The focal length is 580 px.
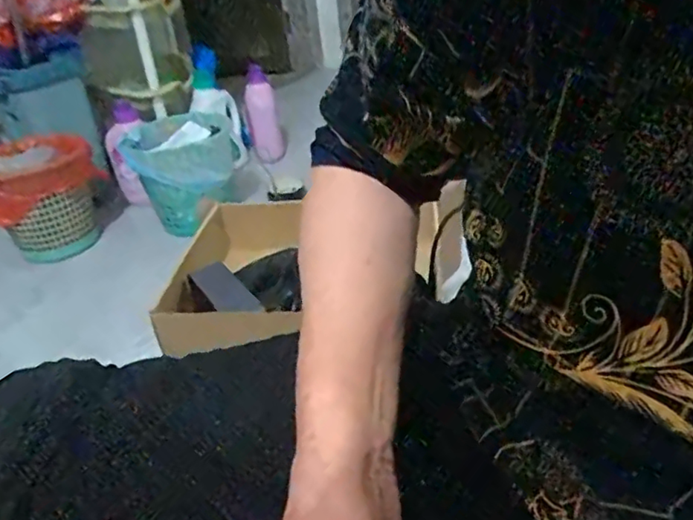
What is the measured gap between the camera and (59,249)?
1.337 m

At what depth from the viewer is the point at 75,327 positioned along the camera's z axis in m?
1.518

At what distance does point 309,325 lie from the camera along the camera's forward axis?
31.9 centimetres

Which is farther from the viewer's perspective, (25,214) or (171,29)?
(171,29)

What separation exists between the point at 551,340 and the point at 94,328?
1.533 meters

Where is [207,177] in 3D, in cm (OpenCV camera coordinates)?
(-32.6, -19.2, 135.9)

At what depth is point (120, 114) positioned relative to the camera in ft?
4.981

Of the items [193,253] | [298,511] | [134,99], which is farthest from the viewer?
[134,99]

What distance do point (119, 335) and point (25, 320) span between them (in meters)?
0.296

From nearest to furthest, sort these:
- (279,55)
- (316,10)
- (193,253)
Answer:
(193,253), (279,55), (316,10)

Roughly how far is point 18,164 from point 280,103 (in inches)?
30.94

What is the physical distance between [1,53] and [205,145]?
0.524 metres

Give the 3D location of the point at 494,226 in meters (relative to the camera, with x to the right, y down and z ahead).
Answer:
(0.075, -0.017, 0.292)

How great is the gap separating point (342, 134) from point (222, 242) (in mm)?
532

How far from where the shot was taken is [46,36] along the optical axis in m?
1.329

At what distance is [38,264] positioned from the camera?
135.1 centimetres

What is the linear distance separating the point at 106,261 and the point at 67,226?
0.180m

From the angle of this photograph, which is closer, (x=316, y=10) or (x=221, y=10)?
(x=221, y=10)

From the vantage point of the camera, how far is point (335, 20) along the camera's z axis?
220.6cm

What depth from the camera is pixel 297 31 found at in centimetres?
196.9

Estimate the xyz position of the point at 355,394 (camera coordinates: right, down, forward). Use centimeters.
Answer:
(0.4, 6.6, 28.7)

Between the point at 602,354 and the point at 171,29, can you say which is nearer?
the point at 602,354

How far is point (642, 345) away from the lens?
246mm
